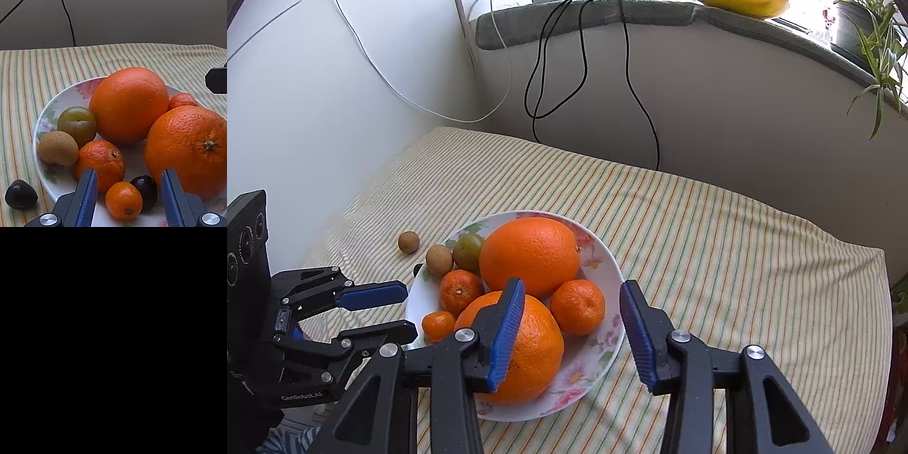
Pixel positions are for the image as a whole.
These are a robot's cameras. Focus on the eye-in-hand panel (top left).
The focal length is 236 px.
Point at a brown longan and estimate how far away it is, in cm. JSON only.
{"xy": [58, 148], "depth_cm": 15.1}
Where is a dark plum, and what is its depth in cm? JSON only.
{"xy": [20, 194], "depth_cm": 14.9}
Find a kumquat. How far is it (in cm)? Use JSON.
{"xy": [123, 200], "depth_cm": 14.2}
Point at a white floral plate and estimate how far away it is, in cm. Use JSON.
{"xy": [62, 186], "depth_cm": 15.2}
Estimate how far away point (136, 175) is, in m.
0.198
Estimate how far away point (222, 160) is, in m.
0.148
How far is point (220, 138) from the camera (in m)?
0.154
